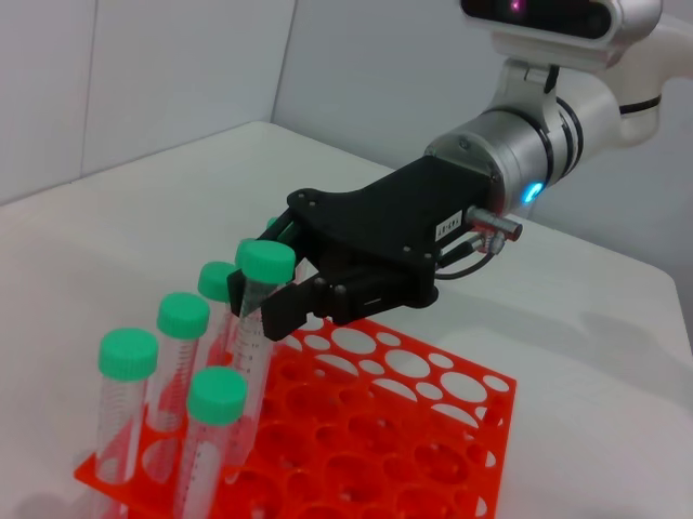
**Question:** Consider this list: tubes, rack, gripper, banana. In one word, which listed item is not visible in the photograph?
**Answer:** Banana

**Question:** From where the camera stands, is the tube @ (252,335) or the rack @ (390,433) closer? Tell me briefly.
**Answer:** The tube is closer.

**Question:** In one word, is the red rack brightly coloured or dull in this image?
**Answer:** Bright

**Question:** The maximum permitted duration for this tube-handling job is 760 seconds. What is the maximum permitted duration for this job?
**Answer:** The maximum permitted duration is 760 seconds.

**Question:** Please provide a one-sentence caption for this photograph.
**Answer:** A robotic gripper holds a green-capped tube above a red rack on a white table.

